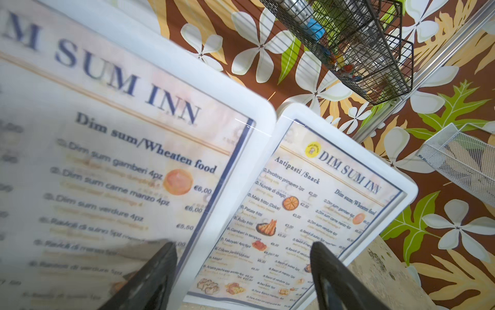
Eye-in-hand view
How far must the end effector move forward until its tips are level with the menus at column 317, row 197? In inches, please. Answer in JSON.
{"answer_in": 2.5}
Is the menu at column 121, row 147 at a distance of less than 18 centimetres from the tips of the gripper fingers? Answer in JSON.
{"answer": true}
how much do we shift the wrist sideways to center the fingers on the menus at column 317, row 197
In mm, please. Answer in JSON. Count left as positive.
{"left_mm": -66}
